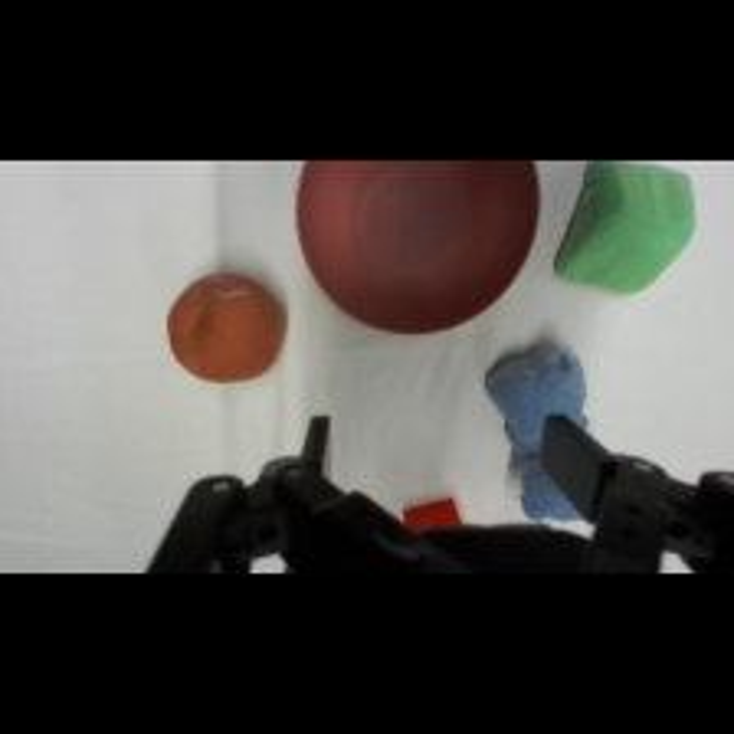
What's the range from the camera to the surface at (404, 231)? 0.343 m
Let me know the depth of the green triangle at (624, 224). 0.293 m
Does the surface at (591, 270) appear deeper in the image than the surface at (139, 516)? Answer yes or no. no
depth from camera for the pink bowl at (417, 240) 0.345 m
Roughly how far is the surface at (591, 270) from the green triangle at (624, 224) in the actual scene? 0.042 m
